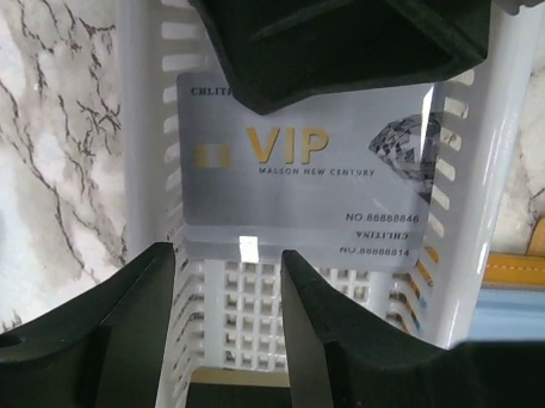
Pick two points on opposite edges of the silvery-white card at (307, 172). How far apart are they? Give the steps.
True span ≈ 8.7 cm
Edge pixels: (182, 165), (432, 179)
Apparent span = sqrt((432 - 182)^2 + (179 - 165)^2) = 250 px
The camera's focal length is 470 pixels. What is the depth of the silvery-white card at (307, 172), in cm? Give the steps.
Depth = focal length * true span / apparent span = 470 * 8.7 / 250 = 16.4 cm
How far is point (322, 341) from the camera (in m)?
0.076
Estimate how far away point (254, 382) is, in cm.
20.4
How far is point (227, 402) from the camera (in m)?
0.198
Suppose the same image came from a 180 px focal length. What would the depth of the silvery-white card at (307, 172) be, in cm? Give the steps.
Depth = focal length * true span / apparent span = 180 * 8.7 / 250 = 6.3 cm
